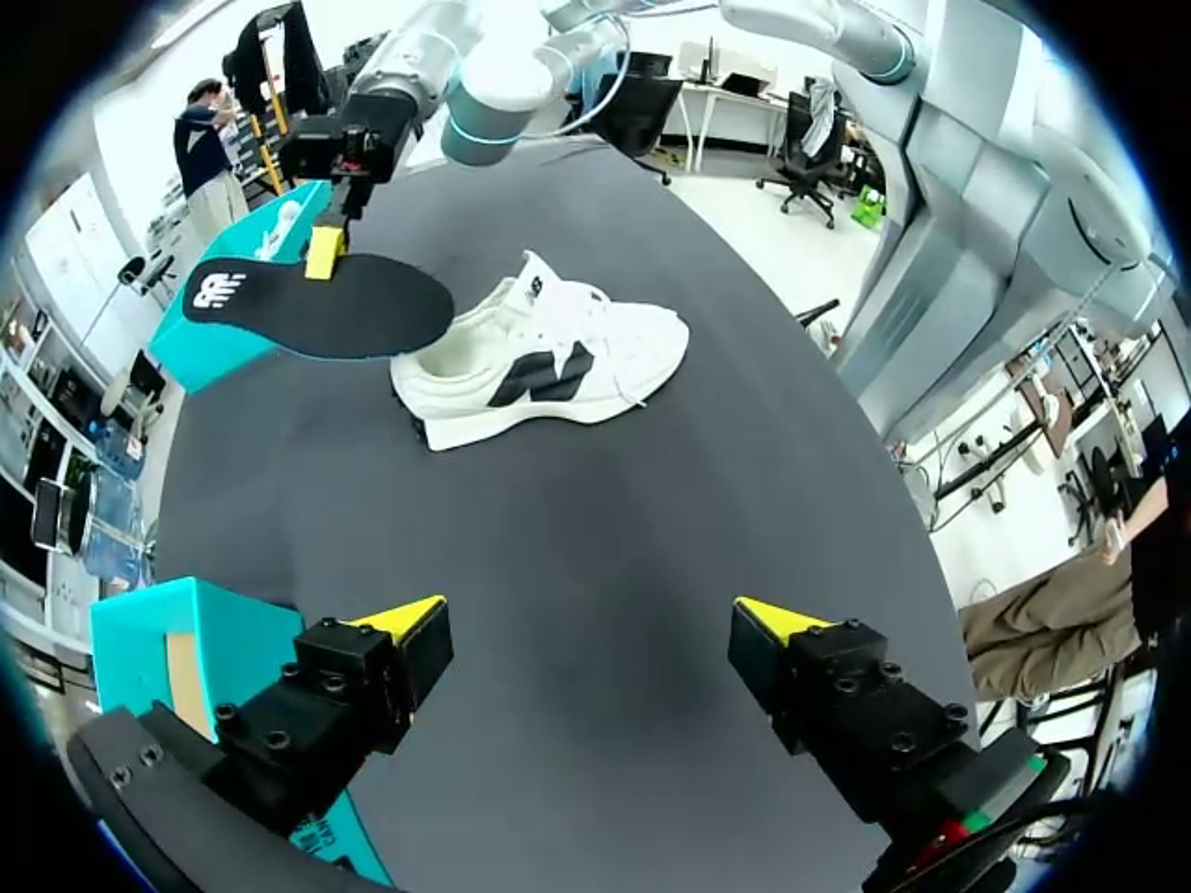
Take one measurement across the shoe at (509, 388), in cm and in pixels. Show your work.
Physical size ≈ 22.4 cm
Opposite edges: (434, 449), (617, 302)
Apparent size = √((617 - 434)² + (449 - 302)²) = 235 px
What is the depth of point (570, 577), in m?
0.309
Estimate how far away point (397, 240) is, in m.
0.552
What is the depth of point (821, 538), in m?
0.326
